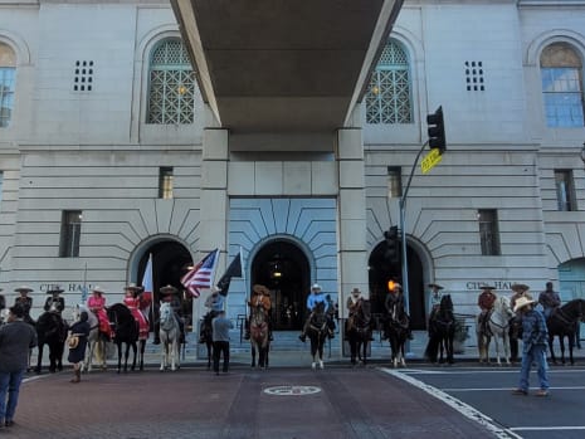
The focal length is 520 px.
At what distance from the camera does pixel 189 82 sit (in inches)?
1110

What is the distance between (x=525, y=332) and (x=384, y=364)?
678cm

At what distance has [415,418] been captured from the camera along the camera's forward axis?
7.88m

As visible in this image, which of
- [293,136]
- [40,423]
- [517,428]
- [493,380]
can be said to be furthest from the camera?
[293,136]

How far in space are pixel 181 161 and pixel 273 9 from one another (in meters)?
15.8

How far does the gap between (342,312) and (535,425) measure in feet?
35.8

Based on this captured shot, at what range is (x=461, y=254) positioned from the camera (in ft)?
84.4

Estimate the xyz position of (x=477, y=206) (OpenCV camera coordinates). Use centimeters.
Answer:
(953, -65, 2620)

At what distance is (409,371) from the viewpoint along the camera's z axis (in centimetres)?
1378

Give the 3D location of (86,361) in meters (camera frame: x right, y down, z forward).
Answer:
(-6.67, 4.62, 17.38)

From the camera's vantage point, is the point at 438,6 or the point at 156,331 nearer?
the point at 156,331

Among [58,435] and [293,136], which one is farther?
[293,136]

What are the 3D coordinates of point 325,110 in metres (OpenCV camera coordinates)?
(1.15, -3.82, 18.09)

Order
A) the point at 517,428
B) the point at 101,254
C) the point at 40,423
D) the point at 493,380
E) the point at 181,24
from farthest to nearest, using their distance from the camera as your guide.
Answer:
the point at 101,254 → the point at 181,24 → the point at 493,380 → the point at 40,423 → the point at 517,428

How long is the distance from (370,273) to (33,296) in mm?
16621

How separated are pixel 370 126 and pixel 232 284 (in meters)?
10.8

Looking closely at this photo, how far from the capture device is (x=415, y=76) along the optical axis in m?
27.3

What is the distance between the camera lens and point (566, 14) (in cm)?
2864

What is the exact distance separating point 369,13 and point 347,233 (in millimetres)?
8447

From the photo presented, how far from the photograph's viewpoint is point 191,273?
17.1m

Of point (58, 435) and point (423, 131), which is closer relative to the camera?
point (58, 435)

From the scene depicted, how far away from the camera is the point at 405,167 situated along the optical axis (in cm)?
2649

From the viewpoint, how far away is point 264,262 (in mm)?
30418
